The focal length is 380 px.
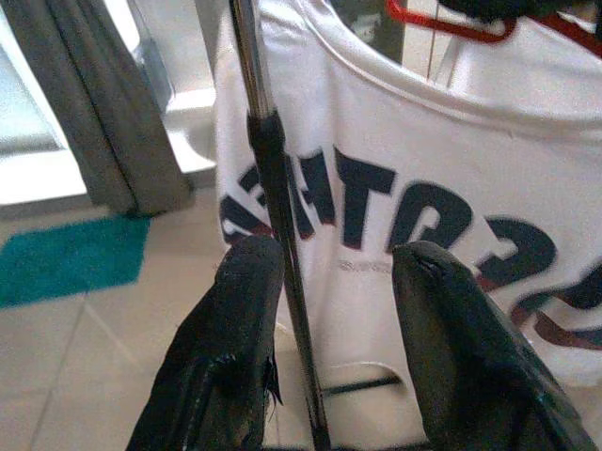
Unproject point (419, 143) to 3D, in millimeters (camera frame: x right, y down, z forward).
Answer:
(95, -68, 313)

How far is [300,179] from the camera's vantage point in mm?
411

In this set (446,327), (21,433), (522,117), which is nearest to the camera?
(446,327)

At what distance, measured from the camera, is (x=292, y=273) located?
43.7cm

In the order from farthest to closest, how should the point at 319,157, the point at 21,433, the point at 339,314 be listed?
the point at 21,433
the point at 339,314
the point at 319,157

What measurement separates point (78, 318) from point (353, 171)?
99.6 centimetres

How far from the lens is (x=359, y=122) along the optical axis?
0.336 meters

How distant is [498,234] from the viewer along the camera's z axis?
315 mm

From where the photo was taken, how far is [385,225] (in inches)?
15.26

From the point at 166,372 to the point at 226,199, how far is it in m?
0.418

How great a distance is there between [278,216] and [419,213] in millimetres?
133

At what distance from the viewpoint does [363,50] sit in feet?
0.972

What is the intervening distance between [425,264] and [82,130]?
1.141 m

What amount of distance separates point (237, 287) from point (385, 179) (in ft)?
0.985

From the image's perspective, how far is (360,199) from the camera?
38.3cm

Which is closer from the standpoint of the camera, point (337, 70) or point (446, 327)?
point (446, 327)

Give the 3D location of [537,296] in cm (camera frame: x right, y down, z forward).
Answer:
(20.1, 6.0, 32.4)

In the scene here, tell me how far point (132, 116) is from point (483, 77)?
0.913 m

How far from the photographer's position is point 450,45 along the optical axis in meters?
0.438

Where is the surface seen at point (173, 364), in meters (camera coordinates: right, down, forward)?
(-0.022, 0.023, 0.064)

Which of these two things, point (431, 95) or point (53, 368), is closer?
point (431, 95)

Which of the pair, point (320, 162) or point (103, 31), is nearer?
point (320, 162)

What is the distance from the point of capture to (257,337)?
0.065m
